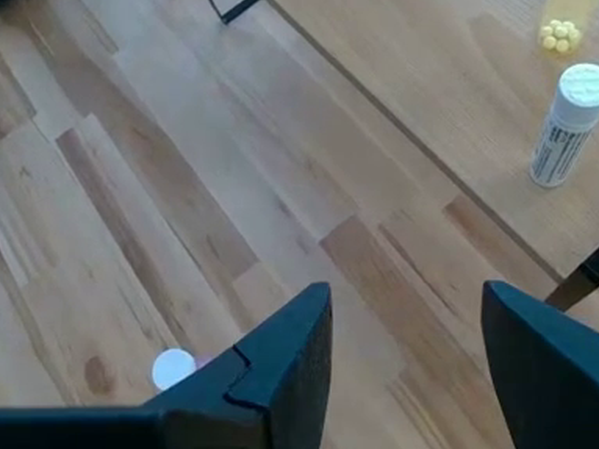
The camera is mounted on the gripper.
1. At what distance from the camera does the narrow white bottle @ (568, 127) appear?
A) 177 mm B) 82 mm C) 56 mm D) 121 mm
A
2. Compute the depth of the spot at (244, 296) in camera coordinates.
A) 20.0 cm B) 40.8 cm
B
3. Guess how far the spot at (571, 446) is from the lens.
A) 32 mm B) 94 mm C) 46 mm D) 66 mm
D
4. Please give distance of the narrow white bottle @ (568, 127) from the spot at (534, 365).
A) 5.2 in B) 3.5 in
A
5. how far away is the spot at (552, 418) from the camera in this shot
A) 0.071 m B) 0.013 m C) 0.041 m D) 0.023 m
A
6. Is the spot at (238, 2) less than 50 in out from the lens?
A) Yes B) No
A
